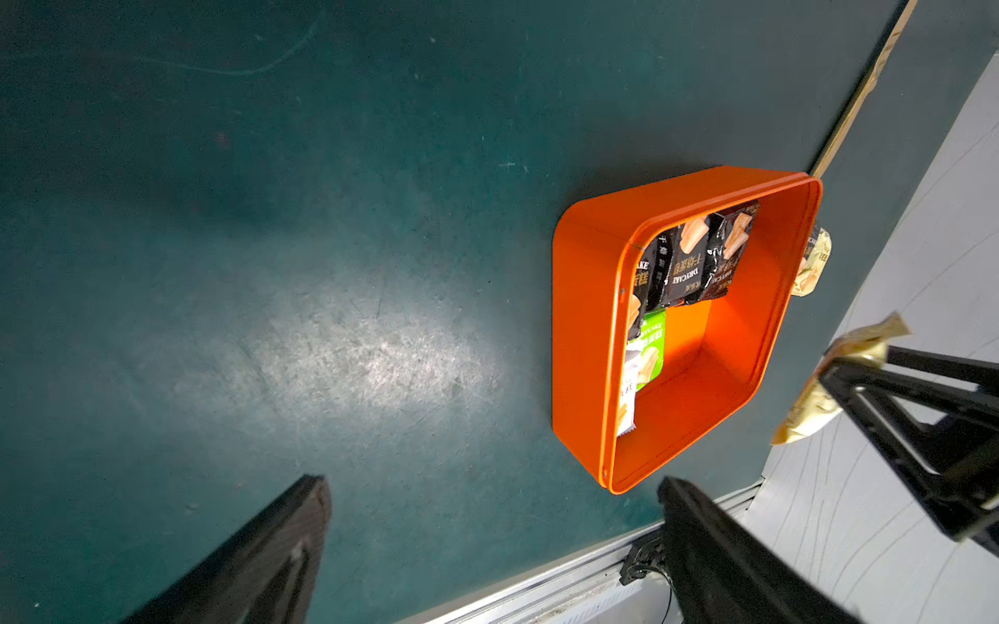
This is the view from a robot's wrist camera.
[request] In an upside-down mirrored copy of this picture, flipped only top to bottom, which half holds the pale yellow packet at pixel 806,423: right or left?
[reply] Right.
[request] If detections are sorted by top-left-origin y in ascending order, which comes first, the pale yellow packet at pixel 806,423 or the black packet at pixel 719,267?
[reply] The black packet.
